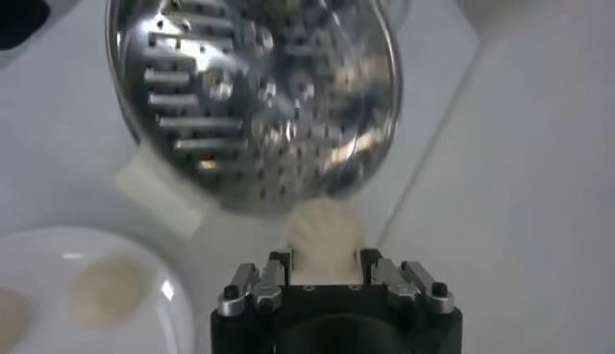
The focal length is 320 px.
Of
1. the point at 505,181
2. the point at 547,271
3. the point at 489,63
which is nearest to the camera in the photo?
the point at 547,271

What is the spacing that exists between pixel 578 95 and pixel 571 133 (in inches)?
3.04

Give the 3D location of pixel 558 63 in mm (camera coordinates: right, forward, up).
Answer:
(475, 597, 228)

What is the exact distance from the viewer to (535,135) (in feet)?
1.86

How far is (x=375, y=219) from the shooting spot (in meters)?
0.61

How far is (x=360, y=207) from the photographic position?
59.4cm

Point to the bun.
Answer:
[326,240]

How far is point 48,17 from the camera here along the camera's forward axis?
409mm

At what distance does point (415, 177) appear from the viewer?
65.3 centimetres

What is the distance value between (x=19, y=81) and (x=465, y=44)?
836 millimetres

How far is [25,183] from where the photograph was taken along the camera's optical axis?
383 mm

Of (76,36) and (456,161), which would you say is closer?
(76,36)

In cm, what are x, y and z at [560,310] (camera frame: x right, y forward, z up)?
(37.0, 46.2, -18.8)

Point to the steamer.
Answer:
(255, 97)

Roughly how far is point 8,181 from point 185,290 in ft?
0.83

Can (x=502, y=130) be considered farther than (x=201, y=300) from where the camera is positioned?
Yes

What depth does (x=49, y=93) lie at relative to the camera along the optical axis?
15.70 inches

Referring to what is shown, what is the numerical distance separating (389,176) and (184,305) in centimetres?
42.5

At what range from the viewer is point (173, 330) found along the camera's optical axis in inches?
17.28
